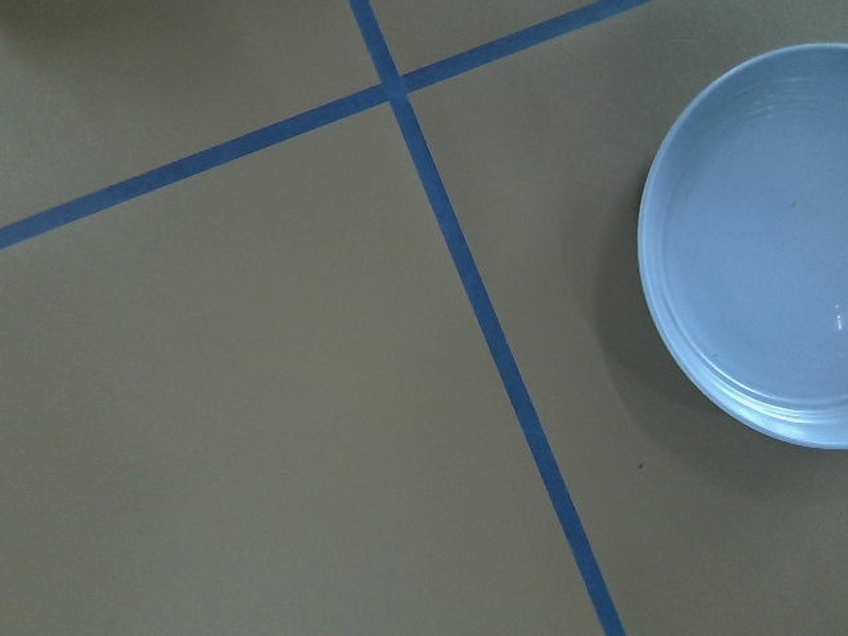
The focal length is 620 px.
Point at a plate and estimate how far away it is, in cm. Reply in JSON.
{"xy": [743, 215], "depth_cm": 28.1}
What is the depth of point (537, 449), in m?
0.28
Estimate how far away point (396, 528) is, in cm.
27.8
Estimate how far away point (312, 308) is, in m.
0.28
